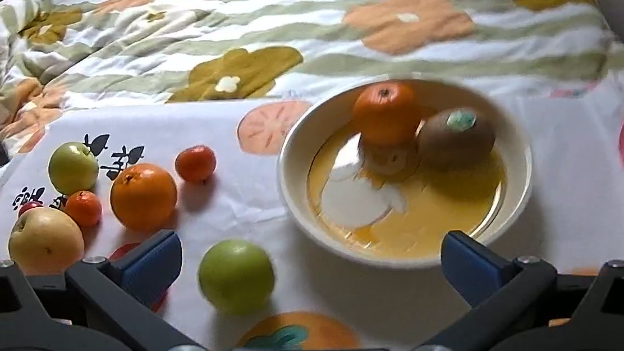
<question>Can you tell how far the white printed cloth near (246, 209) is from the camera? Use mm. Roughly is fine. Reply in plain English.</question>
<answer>About 346 mm.</answer>
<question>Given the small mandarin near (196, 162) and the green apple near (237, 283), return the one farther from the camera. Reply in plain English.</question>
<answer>Looks like the small mandarin.</answer>
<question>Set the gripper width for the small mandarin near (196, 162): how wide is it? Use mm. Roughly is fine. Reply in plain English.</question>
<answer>That'd be about 39 mm.</answer>
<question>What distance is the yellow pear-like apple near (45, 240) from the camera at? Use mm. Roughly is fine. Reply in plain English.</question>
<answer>I'd say 288 mm.</answer>
